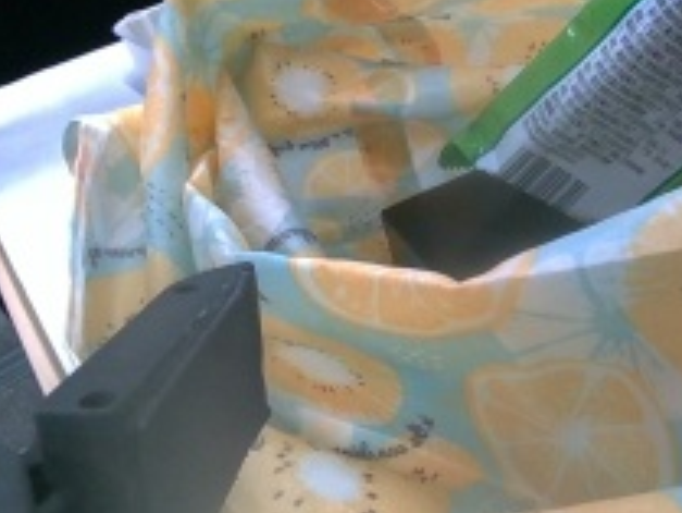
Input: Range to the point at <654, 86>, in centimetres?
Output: 17.8
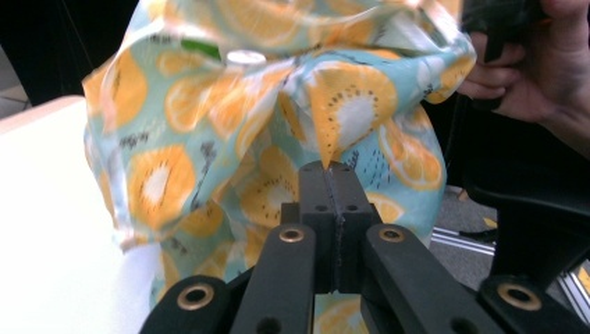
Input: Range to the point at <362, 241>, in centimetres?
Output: 7.8
